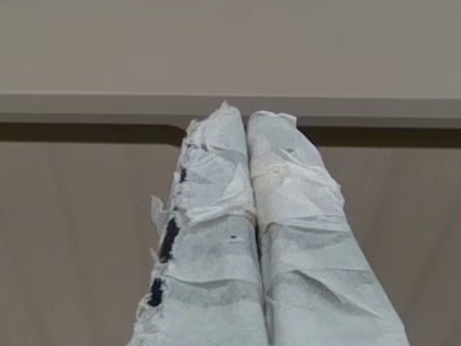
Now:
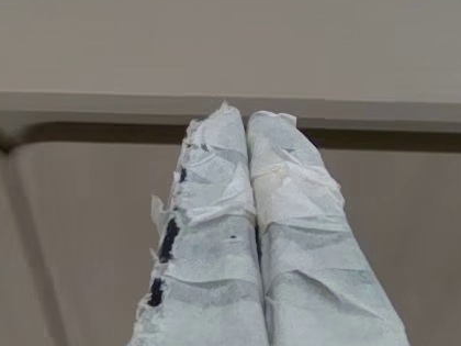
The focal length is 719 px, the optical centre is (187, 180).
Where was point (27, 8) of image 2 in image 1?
[212, 8]
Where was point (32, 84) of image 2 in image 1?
[238, 84]
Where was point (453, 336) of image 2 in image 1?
out of view
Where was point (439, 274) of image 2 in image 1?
out of view
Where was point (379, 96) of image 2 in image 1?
out of view
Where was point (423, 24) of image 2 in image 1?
out of view
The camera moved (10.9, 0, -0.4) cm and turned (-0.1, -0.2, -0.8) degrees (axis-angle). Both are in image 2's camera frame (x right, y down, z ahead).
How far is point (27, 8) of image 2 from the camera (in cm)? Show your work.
Match in image 1: (212, 8)
Lens distortion: small
With the camera's turn undone = (212, 8) rotated by (0.1, 0.2, 0.8) degrees = (217, 7)
Parallax in x = 217 - 27 = 190 px
Pixels from centre = 217 - 187 = 30 px
Depth = (focal length · move right - pixels from centre · move ahead) / parallax = (719 · 10.9 - 30 · (-0.4)) / 190 = (7837.1 - (-12)) / 190 = 7849.1 / 190 = 41.3 cm
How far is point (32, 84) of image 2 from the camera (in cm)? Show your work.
Match in image 1: (238, 84)
Lens distortion: small
With the camera's turn undone = (238, 84) rotated by (0.1, 0.2, 0.8) degrees = (242, 83)
Parallax in x = 242 - 32 = 210 px
Pixels from centre = 242 - 187 = 55 px
Depth = (focal length · move right - pixels from centre · move ahead) / parallax = (719 · 10.9 - 55 · (-0.4)) / 210 = (7837.1 - (-22)) / 210 = 7859.1 / 210 = 37.4 cm
